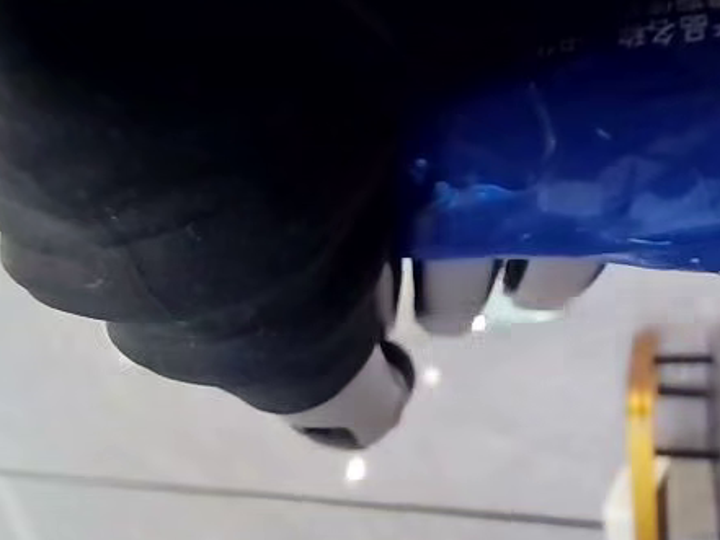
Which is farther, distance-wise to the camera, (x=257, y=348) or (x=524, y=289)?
(x=524, y=289)

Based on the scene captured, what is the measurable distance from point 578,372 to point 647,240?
344 millimetres

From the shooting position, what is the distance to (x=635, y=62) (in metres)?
0.075

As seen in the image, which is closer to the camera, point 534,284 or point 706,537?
point 534,284

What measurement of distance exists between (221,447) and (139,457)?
146 mm

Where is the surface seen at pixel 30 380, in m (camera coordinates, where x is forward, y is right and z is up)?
(0.697, -0.451, -0.154)

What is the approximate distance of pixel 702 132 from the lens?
7.3 cm

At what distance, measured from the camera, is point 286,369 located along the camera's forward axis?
8.2 cm

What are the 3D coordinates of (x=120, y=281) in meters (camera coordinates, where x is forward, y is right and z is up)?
(0.069, -0.032, -0.002)

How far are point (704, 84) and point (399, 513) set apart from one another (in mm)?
495

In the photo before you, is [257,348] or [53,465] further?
[53,465]

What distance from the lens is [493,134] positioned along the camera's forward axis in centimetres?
8.2

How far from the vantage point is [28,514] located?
2.618ft

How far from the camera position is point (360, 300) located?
0.270 feet

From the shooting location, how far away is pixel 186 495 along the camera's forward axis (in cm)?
61.4

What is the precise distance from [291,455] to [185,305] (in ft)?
1.638

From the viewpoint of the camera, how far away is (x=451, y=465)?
44.9cm
